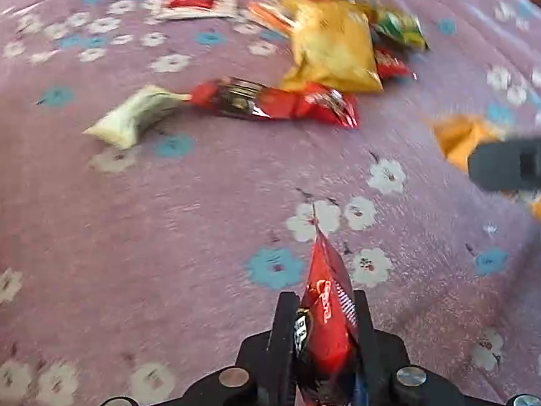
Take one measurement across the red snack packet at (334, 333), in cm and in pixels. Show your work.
Physical span: about 1.6 cm
Endpoints: (294, 332), (356, 335)
Apparent span = sqrt((356 - 294)^2 + (335 - 332)^2) = 62 px
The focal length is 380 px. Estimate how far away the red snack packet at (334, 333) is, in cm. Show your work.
Distance = focal length * physical span / apparent span = 380 * 1.6 / 62 = 9.8 cm
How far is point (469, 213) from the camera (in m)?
0.193
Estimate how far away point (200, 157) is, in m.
0.190
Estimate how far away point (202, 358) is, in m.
0.128
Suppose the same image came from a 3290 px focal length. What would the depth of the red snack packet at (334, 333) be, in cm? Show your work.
Distance = focal length * physical span / apparent span = 3290 * 1.6 / 62 = 84.9 cm
